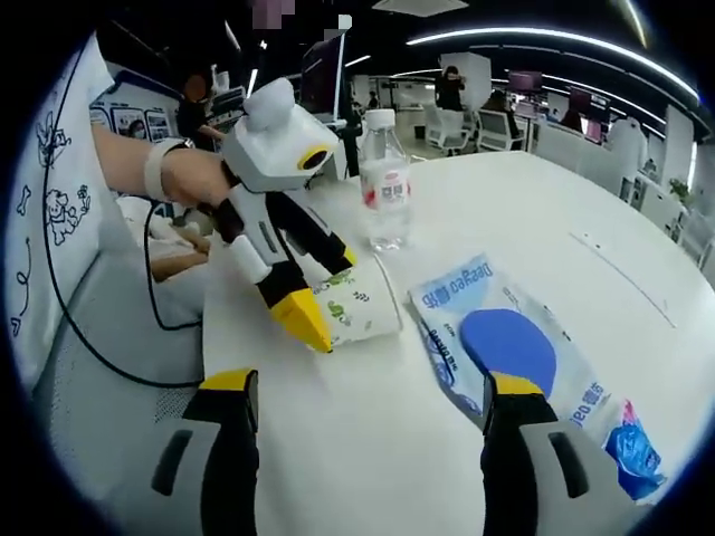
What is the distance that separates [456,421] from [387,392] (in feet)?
0.197

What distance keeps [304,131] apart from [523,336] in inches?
9.49

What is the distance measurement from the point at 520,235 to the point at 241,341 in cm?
40.1

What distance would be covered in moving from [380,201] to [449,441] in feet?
0.783

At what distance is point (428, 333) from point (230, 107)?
15.841 ft

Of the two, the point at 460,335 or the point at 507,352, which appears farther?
the point at 460,335

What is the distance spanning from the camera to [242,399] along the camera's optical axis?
76mm

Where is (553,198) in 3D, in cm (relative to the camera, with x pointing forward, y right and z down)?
(41.2, 44.0, -17.3)

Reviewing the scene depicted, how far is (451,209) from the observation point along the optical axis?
378 mm

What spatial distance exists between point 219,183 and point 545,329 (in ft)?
0.991

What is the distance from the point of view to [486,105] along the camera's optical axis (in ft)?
6.638

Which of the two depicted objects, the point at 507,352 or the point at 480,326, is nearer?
the point at 507,352

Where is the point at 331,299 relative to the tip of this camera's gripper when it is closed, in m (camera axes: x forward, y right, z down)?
(0.047, -0.039, -0.034)

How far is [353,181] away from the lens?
52.2cm

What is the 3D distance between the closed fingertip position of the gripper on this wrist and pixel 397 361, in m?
0.066

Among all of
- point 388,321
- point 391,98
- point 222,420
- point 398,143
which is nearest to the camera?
point 222,420

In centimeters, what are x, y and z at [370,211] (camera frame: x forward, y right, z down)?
(27.1, 0.2, -7.0)

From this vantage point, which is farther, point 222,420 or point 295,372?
point 295,372

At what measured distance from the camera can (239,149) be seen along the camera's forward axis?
12.6 centimetres

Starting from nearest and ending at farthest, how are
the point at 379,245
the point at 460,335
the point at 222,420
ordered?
1. the point at 222,420
2. the point at 460,335
3. the point at 379,245

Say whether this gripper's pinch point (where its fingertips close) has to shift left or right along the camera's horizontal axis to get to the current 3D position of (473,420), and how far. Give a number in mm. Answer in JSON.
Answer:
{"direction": "right", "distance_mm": 68}

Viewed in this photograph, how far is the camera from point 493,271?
233 mm

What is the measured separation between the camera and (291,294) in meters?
0.139

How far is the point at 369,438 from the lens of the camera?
14.0cm

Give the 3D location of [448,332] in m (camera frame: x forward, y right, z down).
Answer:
(0.193, 0.070, 0.054)

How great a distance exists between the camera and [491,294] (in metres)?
0.218

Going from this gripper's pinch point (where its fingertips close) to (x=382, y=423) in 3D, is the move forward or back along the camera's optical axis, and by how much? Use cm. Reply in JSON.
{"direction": "forward", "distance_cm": 2.0}
